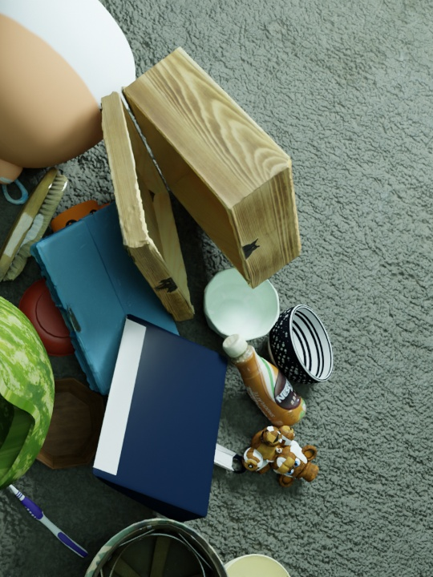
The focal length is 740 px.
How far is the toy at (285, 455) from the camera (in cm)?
108.8
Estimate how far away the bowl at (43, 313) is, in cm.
107.4
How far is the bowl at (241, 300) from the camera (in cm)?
112.4
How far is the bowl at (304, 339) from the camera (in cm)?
112.6
